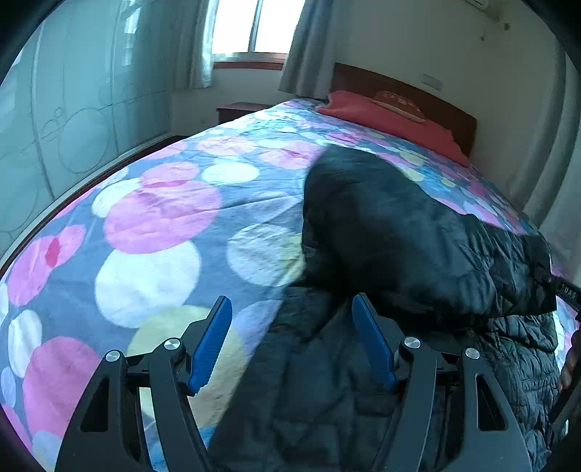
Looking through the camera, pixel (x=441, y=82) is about 109 centimetres away.
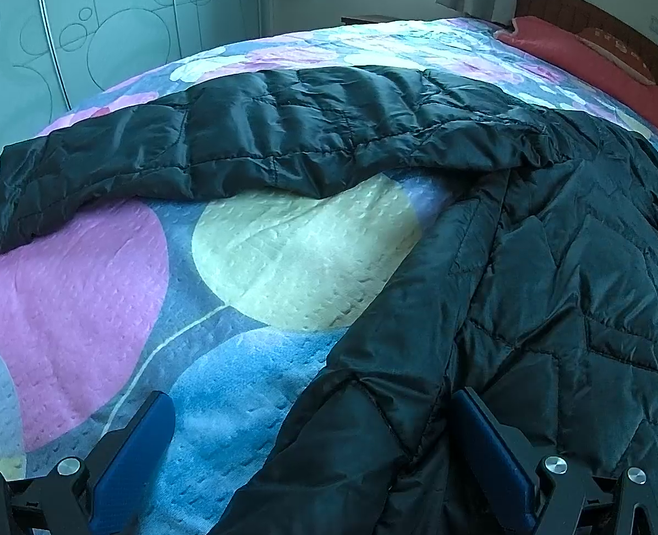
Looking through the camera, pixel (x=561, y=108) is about 38 centimetres away.
